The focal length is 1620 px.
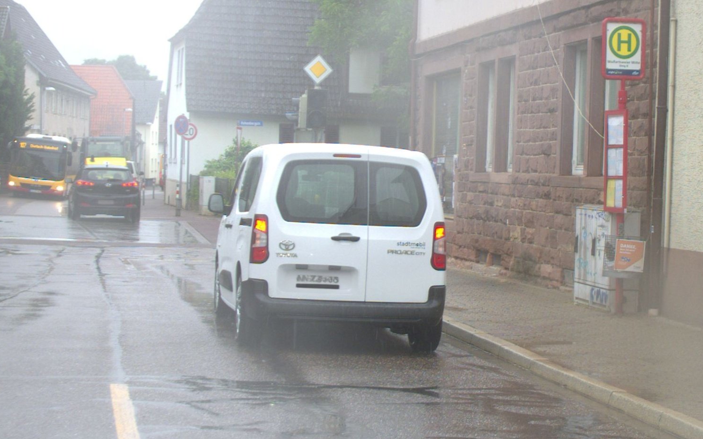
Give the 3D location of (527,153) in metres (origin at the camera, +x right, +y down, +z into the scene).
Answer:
(2.52, -0.94, 23.28)

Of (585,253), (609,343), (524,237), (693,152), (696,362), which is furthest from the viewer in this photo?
(524,237)

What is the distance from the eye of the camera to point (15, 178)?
7063 cm

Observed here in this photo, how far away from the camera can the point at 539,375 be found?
1339 centimetres

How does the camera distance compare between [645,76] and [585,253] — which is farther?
[585,253]

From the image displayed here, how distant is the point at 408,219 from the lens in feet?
44.9

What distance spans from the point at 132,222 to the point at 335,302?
27918 millimetres

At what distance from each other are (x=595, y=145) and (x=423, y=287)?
720 centimetres

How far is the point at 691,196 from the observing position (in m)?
16.3

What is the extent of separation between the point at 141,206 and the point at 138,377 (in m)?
29.3

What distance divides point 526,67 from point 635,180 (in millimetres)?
6836

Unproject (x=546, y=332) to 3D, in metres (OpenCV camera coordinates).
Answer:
(1.89, 1.08, 15.74)

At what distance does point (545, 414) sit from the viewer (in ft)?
35.0

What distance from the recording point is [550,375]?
1303 cm

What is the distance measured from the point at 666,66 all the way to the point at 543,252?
4774mm

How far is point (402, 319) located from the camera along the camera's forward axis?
13505 mm

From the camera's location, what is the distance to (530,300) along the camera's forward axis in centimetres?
1926

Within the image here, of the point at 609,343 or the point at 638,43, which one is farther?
the point at 638,43

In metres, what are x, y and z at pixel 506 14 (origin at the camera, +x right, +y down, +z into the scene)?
(2.27, -2.97, 23.68)

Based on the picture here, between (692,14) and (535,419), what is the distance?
6968 mm

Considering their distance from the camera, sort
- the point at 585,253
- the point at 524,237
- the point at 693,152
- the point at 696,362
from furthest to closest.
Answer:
the point at 524,237 → the point at 585,253 → the point at 693,152 → the point at 696,362

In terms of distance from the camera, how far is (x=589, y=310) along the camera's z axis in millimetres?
17700
